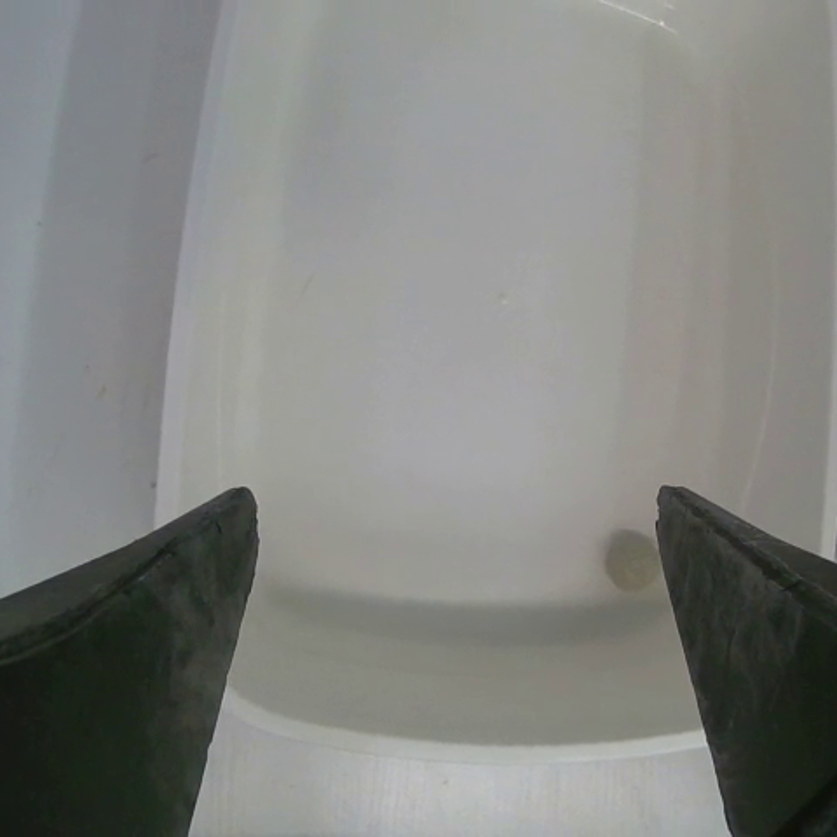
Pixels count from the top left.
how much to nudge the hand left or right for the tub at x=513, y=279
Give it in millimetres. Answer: right by 33 millimetres
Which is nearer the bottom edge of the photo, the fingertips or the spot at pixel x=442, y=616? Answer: the spot at pixel x=442, y=616
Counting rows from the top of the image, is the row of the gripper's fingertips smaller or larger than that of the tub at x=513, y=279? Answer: larger
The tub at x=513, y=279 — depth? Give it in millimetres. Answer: 412 millimetres
